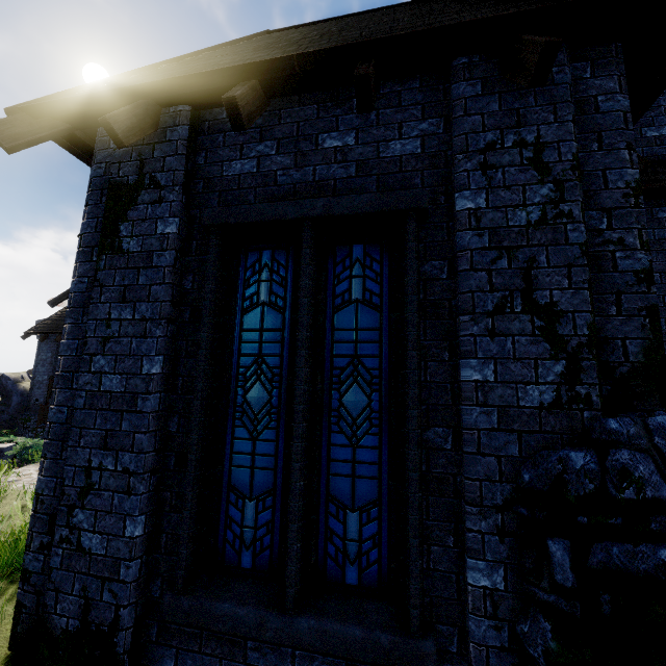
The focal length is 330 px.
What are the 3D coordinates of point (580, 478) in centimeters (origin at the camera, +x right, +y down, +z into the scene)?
(168, 99, 226)

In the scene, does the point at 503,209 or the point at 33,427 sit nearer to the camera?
the point at 503,209

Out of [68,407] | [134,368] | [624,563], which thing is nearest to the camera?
[624,563]

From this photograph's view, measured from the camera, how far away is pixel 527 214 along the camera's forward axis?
110 inches

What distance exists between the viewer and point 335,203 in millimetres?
3268

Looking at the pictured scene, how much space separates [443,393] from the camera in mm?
2906

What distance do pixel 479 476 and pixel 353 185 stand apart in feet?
9.51

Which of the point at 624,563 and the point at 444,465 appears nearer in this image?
the point at 624,563

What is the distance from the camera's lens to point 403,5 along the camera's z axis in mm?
5469

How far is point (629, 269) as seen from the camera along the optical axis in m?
2.75

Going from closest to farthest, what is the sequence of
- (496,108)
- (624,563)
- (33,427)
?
(624,563)
(496,108)
(33,427)

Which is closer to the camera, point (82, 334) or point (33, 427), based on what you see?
point (82, 334)

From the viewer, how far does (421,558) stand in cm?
271

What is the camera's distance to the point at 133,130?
3588 mm

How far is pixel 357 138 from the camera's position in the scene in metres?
3.50

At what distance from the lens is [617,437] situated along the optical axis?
2.30m

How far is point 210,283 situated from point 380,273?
5.74ft

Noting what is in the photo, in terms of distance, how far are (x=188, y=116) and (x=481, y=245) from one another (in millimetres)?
3521

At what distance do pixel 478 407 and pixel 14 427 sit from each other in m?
29.5

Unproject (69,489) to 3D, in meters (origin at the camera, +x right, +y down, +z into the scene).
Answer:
(-2.61, 1.55, 3.29)

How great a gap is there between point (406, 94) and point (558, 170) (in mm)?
1723

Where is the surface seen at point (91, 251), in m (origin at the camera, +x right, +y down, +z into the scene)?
(-2.90, -0.98, 3.99)

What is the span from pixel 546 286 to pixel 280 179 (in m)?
2.79
